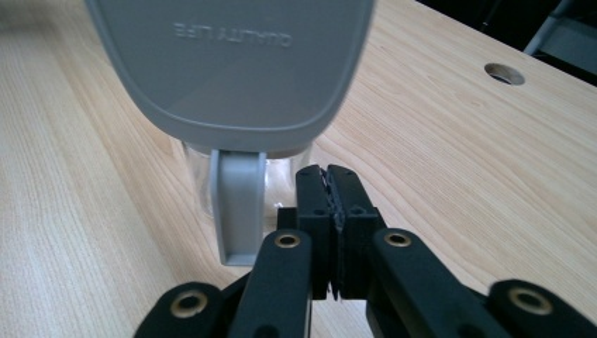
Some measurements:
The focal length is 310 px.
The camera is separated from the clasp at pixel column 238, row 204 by 12.7 cm.
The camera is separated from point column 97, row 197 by 20.8 cm.
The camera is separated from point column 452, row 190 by 24.6 cm.
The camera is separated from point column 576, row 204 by 25.0 cm.
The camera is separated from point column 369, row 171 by 25.0 cm.
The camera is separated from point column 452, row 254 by 20.9 cm.
